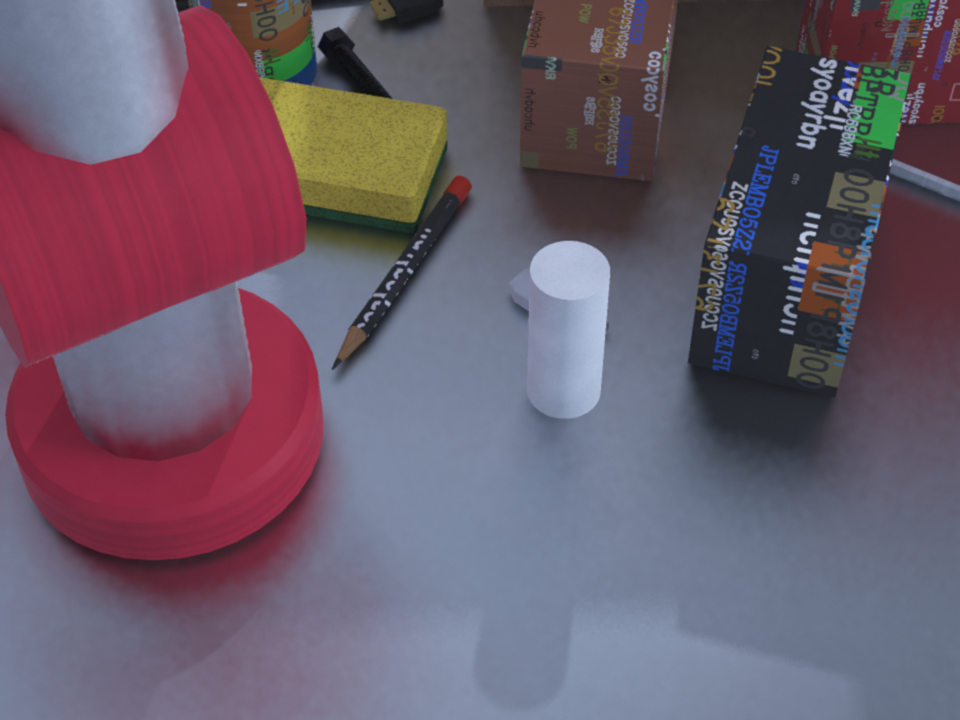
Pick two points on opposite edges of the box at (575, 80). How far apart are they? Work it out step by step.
Real span ≈ 6.8 cm
Endpoints: (521, 74), (665, 90)
Span in pixels = sqrt((665 - 521)^2 + (90 - 74)^2) = 145 px
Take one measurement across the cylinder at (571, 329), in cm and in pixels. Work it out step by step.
Real span ≈ 3.2 cm
Endpoints: (528, 328), (604, 331)
Span in pixels = sqrt((604 - 528)^2 + (331 - 328)^2) = 76 px
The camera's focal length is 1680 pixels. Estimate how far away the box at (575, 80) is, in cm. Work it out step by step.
Distance from the camera = focal length * real span / span in pixels = 1680 * 6.8 / 145 = 78.8 cm
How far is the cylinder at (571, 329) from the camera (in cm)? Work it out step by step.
Distance from the camera = focal length * real span / span in pixels = 1680 * 3.2 / 76 = 70.7 cm
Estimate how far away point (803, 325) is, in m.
0.712
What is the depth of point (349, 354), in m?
0.754
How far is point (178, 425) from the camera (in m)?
0.665
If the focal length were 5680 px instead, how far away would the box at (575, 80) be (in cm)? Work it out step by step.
Distance from the camera = focal length * real span / span in pixels = 5680 * 6.8 / 145 = 266.4 cm
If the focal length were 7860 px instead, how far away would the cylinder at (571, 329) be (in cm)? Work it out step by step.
Distance from the camera = focal length * real span / span in pixels = 7860 * 3.2 / 76 = 330.9 cm
